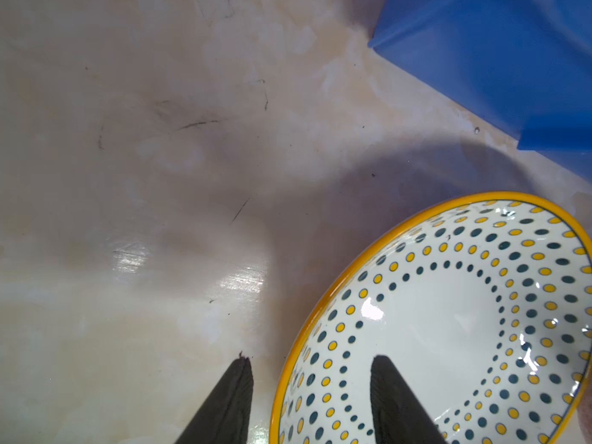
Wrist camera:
### How much distance separates the camera from the table at (71,191)?
Roughly 4.7 inches

### How much distance separates the camera from the spot at pixel (378,291)?
Roughly 6.3 inches

### How much distance separates the camera from the spot at pixel (404,242)?
Roughly 5.9 inches

### How much distance separates the camera from the spot at pixel (514,376)?
Roughly 7.7 inches

